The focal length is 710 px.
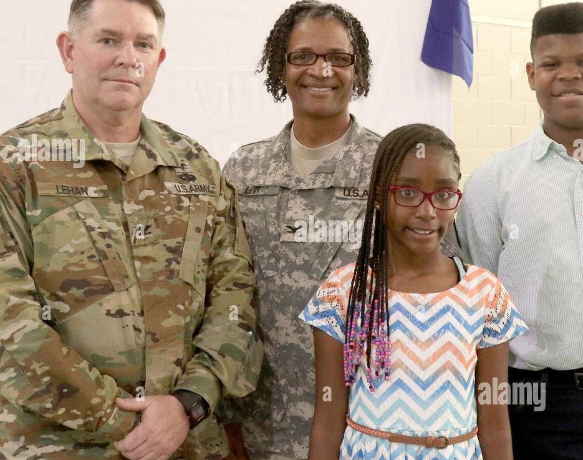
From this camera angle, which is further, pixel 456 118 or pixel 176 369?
pixel 456 118

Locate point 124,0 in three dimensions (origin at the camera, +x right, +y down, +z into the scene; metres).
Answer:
(-0.37, -0.51, 1.62)

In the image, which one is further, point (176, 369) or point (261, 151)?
point (261, 151)

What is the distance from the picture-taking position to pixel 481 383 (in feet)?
4.54

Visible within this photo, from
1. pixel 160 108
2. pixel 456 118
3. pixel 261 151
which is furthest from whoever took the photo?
pixel 456 118

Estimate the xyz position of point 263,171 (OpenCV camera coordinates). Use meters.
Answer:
(-0.07, -0.15, 1.86)

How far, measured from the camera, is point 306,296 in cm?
175

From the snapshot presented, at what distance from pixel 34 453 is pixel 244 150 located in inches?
36.9

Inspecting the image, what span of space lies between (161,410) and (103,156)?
0.56 m

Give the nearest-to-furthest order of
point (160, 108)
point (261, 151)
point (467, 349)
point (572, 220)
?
point (467, 349) < point (572, 220) < point (261, 151) < point (160, 108)

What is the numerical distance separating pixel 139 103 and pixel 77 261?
0.40 meters

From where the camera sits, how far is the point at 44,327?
1423 mm

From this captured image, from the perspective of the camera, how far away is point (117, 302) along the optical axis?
1536 millimetres

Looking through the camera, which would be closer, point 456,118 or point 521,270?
point 521,270

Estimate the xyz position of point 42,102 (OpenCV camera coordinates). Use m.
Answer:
(-0.86, -0.44, 2.53)

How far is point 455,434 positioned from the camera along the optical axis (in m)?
1.33

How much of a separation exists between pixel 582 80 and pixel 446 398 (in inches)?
31.6

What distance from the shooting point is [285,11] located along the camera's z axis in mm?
1911

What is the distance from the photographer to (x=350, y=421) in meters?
1.37

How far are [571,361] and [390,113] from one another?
163cm

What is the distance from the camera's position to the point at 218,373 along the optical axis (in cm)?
157

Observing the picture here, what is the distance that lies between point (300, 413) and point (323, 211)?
1.67 ft

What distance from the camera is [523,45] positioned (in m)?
4.94
